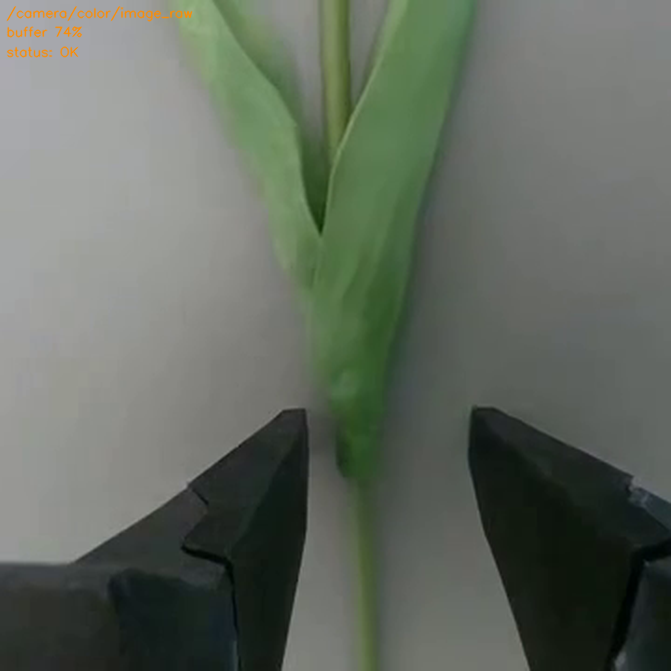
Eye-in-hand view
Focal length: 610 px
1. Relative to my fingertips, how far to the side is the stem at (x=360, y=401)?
5 mm left
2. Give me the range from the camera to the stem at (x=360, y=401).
105 mm
